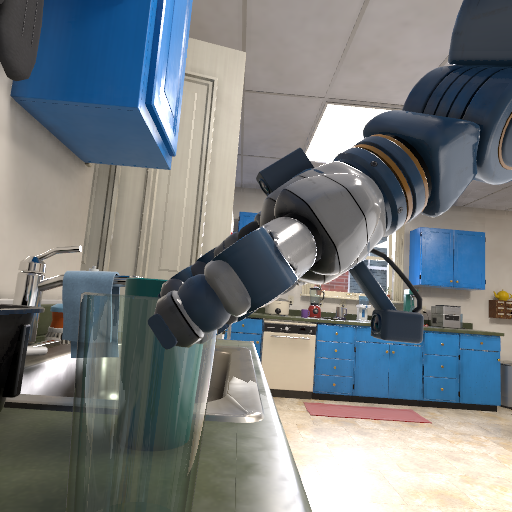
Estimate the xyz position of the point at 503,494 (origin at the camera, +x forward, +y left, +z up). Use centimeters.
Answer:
(225.0, -150.4, -144.9)

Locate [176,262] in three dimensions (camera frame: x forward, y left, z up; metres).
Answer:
(1.372, 0.295, -0.024)

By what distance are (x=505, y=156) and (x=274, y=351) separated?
4.103m

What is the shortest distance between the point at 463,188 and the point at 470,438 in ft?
12.716

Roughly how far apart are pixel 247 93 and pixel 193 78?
1.395 metres

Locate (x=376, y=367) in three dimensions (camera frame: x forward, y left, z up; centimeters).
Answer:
(421.4, -137.1, -126.9)

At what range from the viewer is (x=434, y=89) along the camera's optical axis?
0.243 meters

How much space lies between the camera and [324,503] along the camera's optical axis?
1.988 m

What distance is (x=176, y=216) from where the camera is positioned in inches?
54.68

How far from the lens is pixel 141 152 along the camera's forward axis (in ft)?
3.454

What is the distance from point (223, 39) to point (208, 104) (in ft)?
3.293

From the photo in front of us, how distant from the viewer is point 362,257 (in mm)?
210

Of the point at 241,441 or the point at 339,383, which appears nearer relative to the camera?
the point at 241,441

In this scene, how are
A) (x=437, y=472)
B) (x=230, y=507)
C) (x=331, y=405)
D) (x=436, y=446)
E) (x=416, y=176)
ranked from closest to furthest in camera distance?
(x=416, y=176) → (x=230, y=507) → (x=437, y=472) → (x=436, y=446) → (x=331, y=405)

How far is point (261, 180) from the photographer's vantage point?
8.65 inches

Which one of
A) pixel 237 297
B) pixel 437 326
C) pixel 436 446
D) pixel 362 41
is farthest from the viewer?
pixel 437 326

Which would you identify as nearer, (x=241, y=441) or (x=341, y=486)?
(x=241, y=441)

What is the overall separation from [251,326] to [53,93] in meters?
3.620

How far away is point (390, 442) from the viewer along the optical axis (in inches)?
118.31

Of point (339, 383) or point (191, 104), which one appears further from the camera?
point (339, 383)

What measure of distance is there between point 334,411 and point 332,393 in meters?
0.413

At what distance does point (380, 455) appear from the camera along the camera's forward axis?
2716 millimetres

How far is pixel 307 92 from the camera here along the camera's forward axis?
2.675 m
